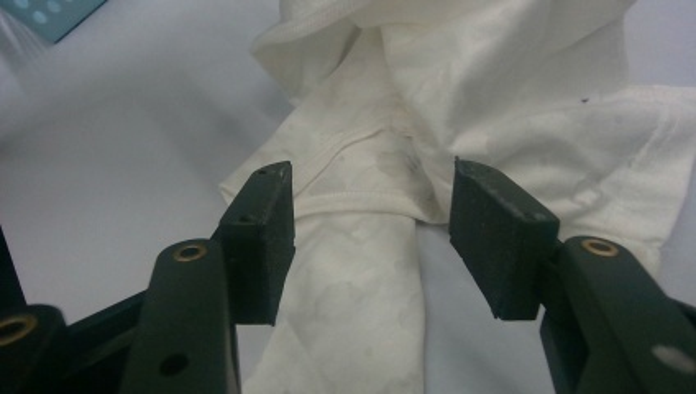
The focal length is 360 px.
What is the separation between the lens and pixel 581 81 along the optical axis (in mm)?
148

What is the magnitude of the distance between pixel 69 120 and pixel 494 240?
0.327 m

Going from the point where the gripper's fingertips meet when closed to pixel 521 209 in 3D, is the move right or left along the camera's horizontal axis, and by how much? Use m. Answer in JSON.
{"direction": "right", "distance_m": 0.028}

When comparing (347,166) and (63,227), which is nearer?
(347,166)

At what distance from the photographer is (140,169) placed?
0.757 ft

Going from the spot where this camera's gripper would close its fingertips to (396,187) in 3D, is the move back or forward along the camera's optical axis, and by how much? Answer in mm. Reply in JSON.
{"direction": "forward", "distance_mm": 60}

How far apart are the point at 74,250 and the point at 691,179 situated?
31.3cm

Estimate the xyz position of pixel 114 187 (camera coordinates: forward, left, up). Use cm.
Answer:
(23.1, 15.2, 0.6)

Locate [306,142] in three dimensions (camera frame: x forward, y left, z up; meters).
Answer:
(0.200, 0.023, 0.031)

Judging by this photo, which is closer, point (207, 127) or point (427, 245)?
point (427, 245)

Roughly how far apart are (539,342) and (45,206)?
30.4 centimetres

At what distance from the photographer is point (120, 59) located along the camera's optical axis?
0.961ft

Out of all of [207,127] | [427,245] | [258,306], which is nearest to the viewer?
[258,306]

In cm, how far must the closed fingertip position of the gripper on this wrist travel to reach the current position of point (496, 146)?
5.4

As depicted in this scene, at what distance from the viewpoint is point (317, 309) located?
0.159 m

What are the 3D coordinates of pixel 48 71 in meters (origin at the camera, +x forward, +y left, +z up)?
(0.320, 0.270, 0.113)

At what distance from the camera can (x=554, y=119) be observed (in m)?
0.135

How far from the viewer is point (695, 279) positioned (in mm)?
124

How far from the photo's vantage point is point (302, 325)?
6.22 inches

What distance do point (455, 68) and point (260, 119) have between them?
12.8 centimetres

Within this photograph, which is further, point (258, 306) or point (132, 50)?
point (132, 50)

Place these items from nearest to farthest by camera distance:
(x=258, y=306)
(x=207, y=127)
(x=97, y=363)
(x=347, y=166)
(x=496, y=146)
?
(x=97, y=363) < (x=258, y=306) < (x=496, y=146) < (x=347, y=166) < (x=207, y=127)

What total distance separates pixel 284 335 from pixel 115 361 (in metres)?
0.102

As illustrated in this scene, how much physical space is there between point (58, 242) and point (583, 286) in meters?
0.278

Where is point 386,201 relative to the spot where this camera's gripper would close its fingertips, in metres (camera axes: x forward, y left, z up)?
(0.059, -0.010, 0.004)

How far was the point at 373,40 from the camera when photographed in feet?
0.631

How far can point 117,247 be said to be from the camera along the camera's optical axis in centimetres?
20.9
